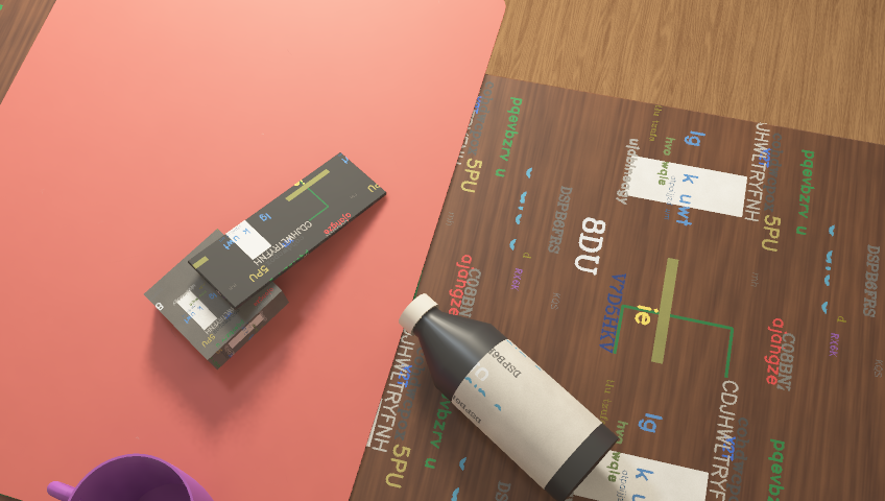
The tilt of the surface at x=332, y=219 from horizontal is 13 deg.
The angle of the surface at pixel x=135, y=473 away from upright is 3 deg.
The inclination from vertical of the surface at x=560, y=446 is 78 deg.
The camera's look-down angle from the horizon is 67 deg.
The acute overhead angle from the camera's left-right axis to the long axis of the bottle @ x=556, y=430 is 44 deg.
